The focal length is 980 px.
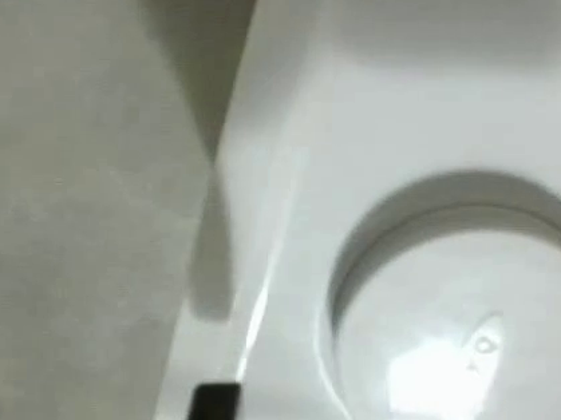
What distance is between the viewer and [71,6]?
33.3cm

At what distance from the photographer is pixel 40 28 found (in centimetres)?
33.7

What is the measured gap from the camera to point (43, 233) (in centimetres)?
36.5

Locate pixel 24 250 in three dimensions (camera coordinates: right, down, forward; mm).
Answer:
(-94, 16, 368)

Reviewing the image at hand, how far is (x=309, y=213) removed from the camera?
18.6cm

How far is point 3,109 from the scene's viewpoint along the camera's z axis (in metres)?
0.348

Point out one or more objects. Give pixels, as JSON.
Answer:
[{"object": "lid", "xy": [500, 119]}]

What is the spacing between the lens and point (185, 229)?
1.179 ft

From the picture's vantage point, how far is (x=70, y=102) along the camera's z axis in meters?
0.345

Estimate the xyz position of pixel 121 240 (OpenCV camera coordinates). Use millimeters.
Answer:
(-58, 11, 363)

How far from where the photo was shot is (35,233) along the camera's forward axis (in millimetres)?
365
